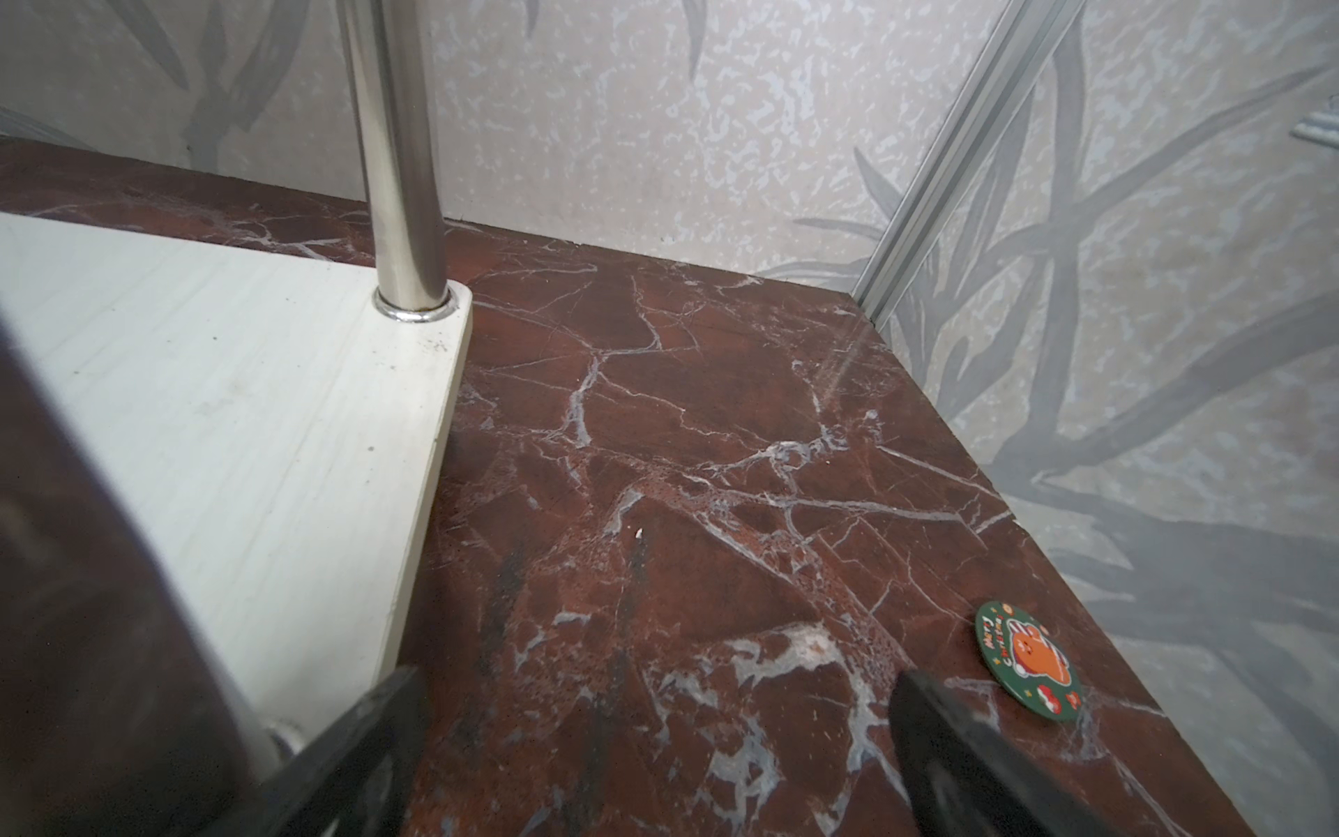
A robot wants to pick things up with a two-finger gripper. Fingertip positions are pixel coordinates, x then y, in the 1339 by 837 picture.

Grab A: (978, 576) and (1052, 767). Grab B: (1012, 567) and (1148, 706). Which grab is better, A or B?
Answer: A

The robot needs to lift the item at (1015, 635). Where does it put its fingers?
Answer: [[961, 587], [1092, 751]]

